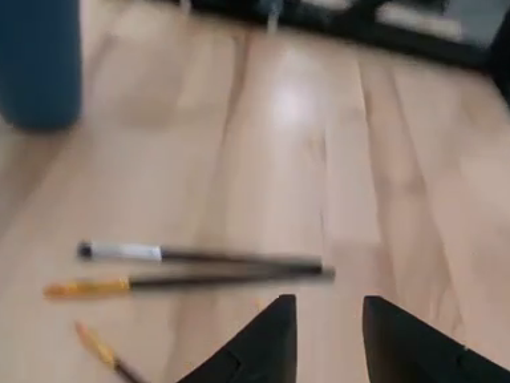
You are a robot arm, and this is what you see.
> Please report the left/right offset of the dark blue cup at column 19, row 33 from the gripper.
left by 17.9 centimeters
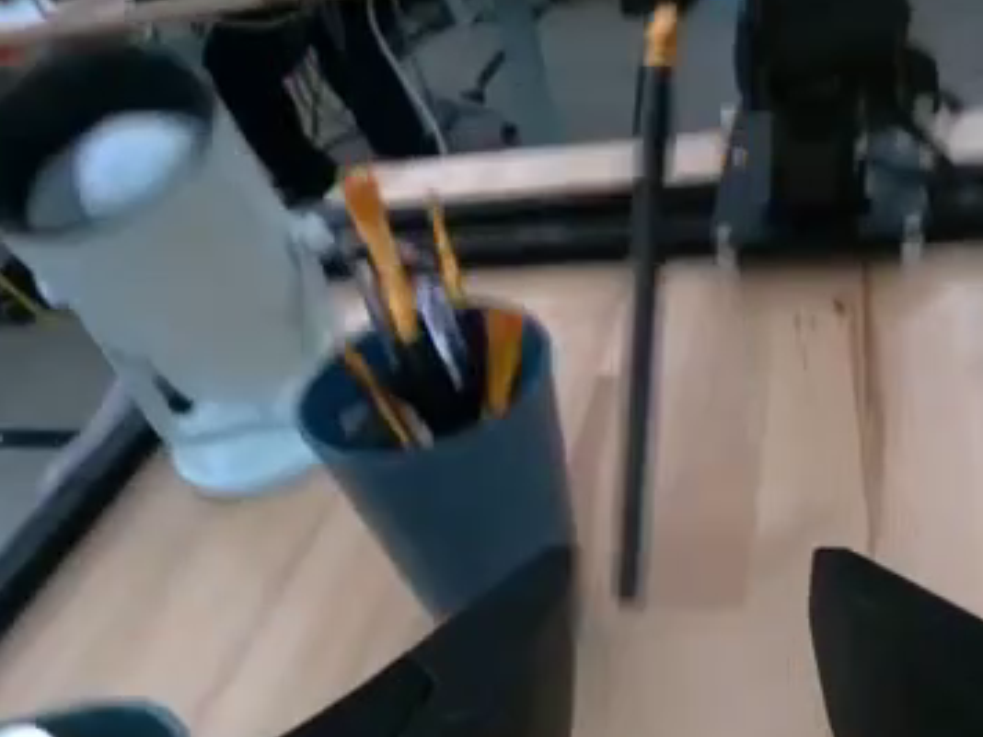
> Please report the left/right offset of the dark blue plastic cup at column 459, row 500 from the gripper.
left by 6.0 centimeters
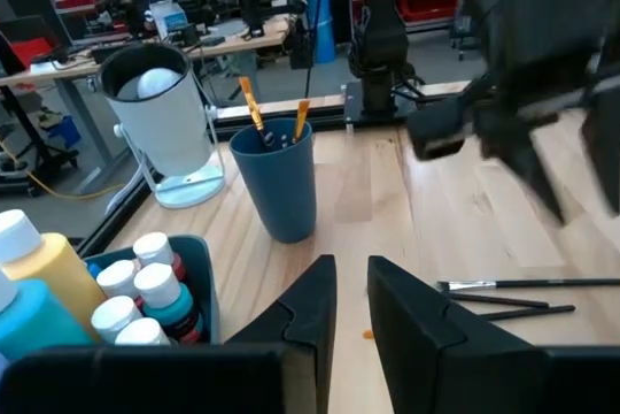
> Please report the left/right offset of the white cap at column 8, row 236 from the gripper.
left by 19.9 centimeters
